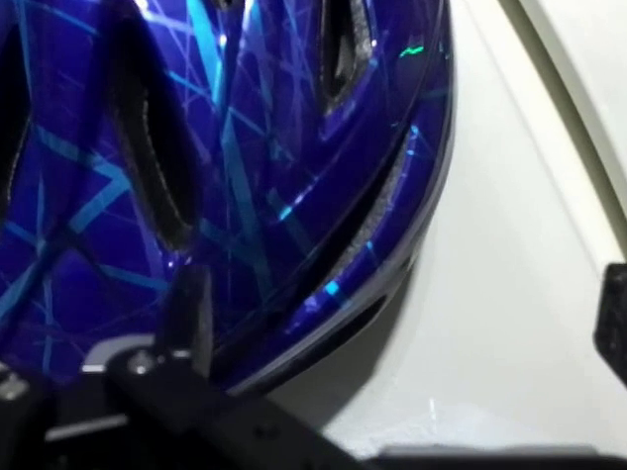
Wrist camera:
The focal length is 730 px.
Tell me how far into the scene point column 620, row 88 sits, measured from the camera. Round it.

About 35 cm.

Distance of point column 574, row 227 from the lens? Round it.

About 34 cm.

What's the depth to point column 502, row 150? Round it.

About 33 cm.

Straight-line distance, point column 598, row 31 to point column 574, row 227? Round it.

About 9 cm.

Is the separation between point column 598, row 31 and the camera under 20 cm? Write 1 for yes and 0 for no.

0

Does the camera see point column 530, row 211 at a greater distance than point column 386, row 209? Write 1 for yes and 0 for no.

1

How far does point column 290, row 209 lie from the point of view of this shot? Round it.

About 20 cm.

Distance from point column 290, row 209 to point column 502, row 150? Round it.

About 17 cm.

